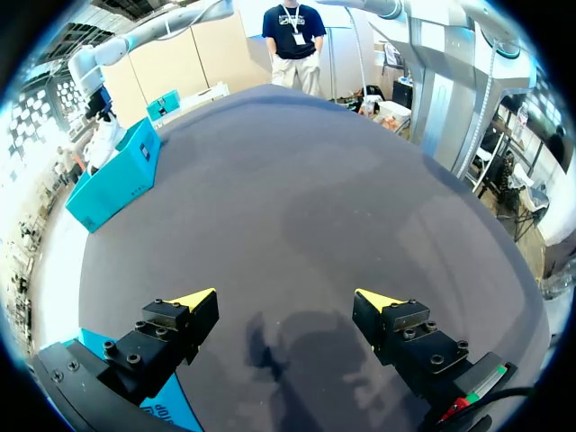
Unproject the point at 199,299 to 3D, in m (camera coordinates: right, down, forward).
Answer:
(-0.047, 0.042, 0.088)

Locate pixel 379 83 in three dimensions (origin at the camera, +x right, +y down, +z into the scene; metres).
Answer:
(1.388, -2.051, 2.051)

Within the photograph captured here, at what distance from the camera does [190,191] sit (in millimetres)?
374

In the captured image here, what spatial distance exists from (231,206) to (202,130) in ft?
1.47

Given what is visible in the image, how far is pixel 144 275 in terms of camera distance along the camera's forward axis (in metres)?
0.26

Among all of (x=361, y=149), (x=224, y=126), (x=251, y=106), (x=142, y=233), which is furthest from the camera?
(x=251, y=106)

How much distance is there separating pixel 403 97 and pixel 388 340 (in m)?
2.65

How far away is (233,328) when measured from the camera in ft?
0.66

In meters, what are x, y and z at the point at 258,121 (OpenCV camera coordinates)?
(-0.087, -0.307, 0.535)

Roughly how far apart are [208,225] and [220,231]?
3.0 centimetres

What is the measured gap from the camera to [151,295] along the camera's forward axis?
236 millimetres

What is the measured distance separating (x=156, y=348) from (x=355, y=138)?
0.49 m

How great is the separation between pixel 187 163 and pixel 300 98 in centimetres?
49.1

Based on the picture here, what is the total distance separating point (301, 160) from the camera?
380mm

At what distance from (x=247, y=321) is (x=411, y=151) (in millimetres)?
482

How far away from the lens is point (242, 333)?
0.649ft

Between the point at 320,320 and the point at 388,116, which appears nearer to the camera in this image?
the point at 320,320

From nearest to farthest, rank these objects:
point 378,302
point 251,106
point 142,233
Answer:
1. point 378,302
2. point 142,233
3. point 251,106

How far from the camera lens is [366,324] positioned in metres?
0.08

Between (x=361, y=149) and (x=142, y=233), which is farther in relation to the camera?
(x=361, y=149)

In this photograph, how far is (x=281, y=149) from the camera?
1.357 feet

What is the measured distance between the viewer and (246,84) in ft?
5.83

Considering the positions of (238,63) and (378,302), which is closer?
(378,302)
